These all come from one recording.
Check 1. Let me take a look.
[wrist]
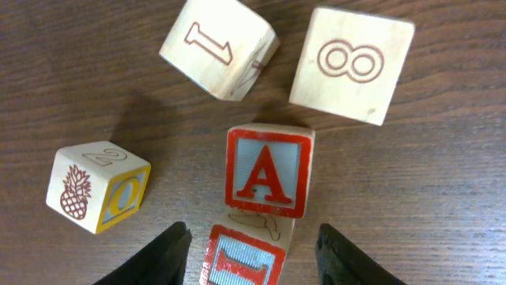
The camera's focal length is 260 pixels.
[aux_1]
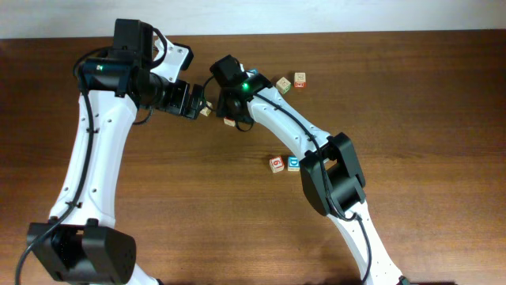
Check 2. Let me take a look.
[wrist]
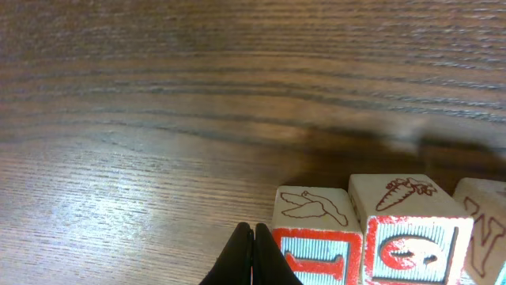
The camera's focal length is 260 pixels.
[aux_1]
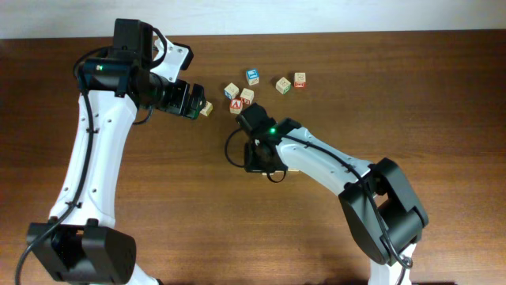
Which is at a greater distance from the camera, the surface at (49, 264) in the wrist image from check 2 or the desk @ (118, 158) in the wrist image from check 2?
surface at (49, 264) in the wrist image from check 2

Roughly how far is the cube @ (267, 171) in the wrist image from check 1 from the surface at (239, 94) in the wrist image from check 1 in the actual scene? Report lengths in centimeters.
3.7

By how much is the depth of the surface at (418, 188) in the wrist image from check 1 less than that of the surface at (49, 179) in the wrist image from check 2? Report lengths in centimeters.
2.9

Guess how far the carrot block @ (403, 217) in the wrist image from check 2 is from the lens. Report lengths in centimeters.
7.9

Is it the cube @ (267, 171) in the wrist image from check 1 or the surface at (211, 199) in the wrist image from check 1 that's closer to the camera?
cube @ (267, 171) in the wrist image from check 1

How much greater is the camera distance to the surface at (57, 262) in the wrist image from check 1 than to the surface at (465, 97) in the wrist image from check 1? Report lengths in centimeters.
6.8

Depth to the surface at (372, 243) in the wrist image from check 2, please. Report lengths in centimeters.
8.2

